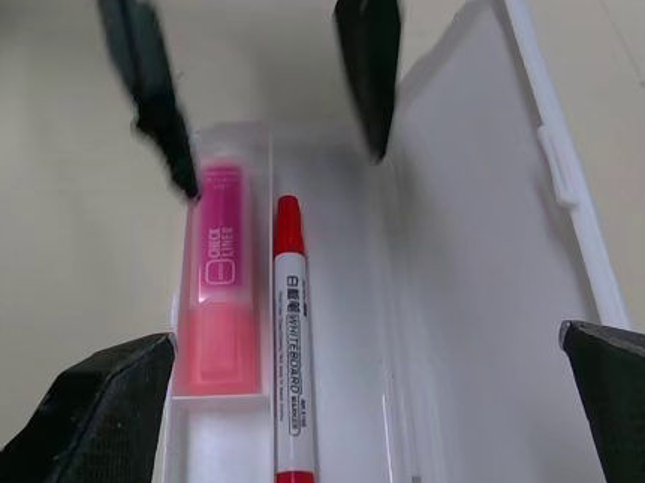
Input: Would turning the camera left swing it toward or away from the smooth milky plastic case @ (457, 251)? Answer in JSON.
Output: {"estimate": "away from"}
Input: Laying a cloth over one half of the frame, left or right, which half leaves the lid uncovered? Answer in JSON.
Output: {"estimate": "left"}
